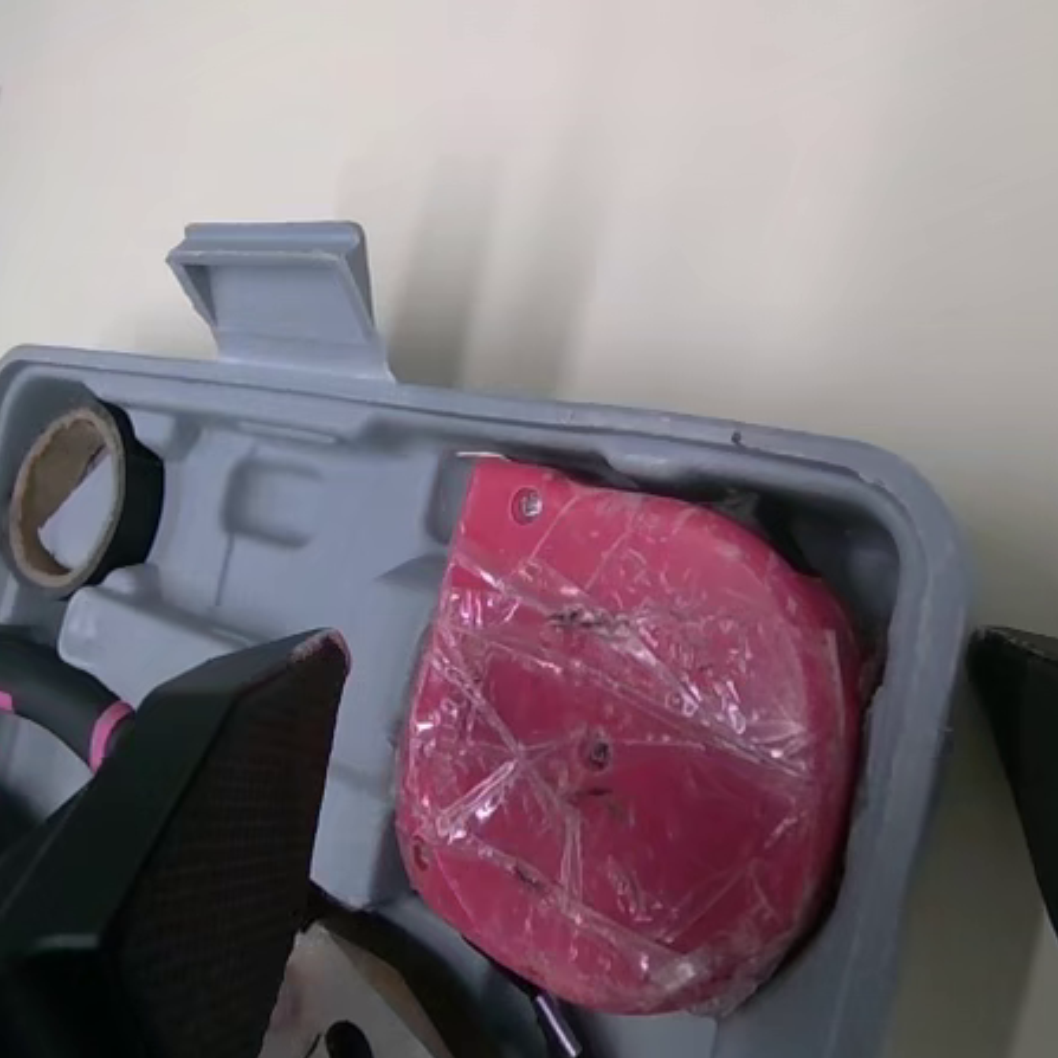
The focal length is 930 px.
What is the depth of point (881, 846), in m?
0.09
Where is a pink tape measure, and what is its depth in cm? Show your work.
Position in the image: (637, 737)
Endpoints: (568, 1000), (692, 504)
Span in the image = √((692 - 568)² + (1000 - 504)²) = 511 px
Actual span ≈ 5.6 cm
Distance = focal length · actual span / span in the image = 930 · 5.6 / 511 = 10.2 cm
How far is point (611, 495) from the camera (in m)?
0.11
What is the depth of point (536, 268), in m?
0.14
